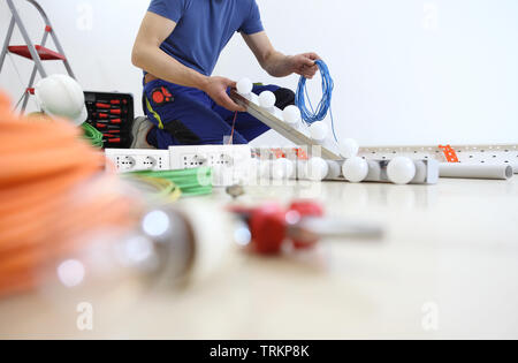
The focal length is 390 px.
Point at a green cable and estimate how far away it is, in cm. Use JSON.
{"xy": [184, 180], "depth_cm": 97.0}
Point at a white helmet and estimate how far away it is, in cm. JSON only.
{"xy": [61, 98], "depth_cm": 127.6}
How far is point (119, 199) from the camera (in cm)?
55.7
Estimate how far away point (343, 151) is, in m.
1.642
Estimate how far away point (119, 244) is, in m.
0.514
